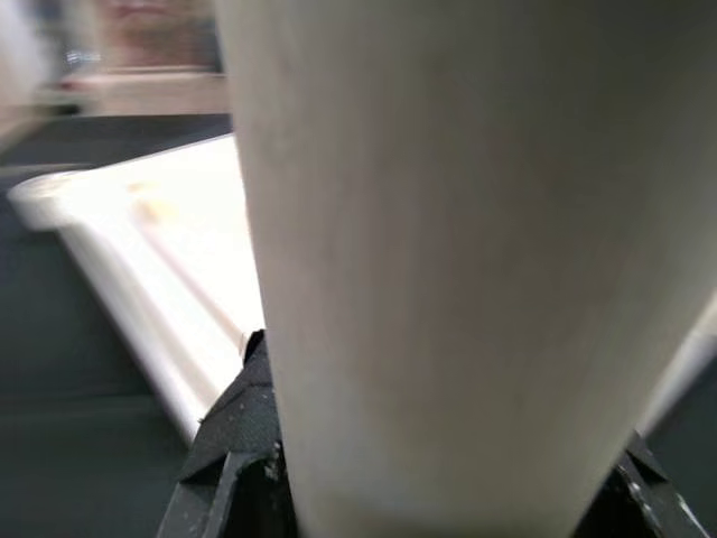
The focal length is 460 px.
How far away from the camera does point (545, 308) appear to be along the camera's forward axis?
4.6 centimetres

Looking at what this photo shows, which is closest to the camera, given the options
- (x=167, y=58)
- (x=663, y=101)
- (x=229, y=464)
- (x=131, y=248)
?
(x=663, y=101)

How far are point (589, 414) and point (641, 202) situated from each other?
2.6cm

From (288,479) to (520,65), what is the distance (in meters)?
0.058

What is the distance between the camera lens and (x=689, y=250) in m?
0.046

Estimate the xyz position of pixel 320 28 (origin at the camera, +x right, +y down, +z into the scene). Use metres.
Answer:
(-0.003, -0.021, 0.041)

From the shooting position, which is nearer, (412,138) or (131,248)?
(412,138)

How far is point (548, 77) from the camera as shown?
0.040 m

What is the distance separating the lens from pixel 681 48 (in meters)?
0.039

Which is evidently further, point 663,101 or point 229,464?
point 229,464

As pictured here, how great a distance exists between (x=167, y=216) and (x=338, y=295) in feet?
1.085

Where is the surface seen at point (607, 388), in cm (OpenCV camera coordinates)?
(2.9, 1.4, 5.3)

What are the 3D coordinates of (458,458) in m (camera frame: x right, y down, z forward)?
(0.013, 0.024, 0.057)

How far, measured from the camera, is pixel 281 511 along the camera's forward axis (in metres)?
0.064

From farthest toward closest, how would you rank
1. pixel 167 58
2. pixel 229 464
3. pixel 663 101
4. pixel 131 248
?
pixel 167 58 > pixel 131 248 > pixel 229 464 > pixel 663 101

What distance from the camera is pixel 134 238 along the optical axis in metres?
0.327

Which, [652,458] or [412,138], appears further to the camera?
[652,458]

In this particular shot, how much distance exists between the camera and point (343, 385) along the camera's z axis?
0.055 metres

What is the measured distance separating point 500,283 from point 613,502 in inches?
1.65

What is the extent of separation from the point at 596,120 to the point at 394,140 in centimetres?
1.8

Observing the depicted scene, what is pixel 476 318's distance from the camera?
0.047m

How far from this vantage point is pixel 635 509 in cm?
6.1
